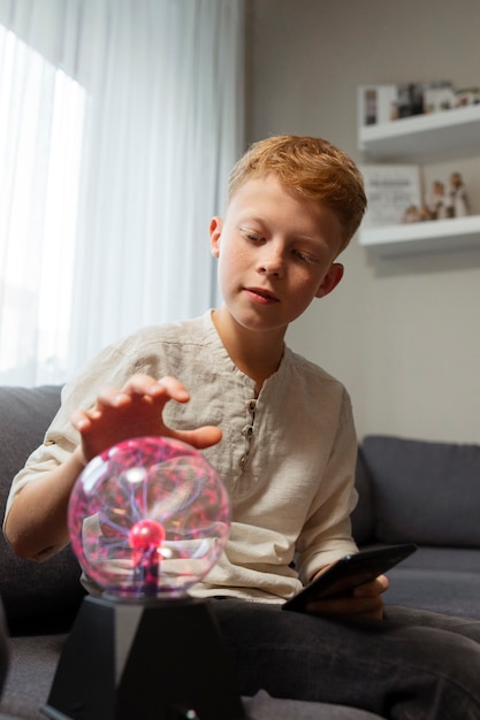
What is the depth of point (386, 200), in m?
3.059
